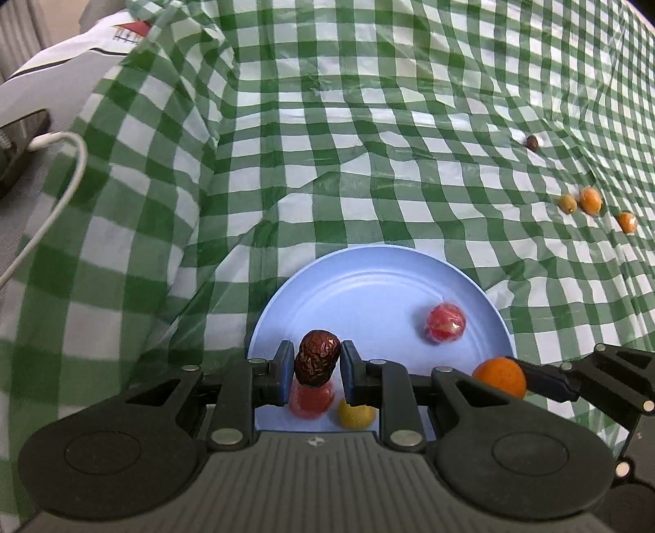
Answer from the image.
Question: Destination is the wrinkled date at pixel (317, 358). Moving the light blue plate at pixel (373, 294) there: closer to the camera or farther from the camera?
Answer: Closer

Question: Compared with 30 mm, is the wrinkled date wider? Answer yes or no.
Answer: No

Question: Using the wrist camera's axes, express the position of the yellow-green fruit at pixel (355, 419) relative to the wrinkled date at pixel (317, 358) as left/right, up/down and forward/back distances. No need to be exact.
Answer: 24 mm right, 53 mm down, 41 mm forward

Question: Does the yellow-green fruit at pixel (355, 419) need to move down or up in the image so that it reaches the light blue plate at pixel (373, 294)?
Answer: Up

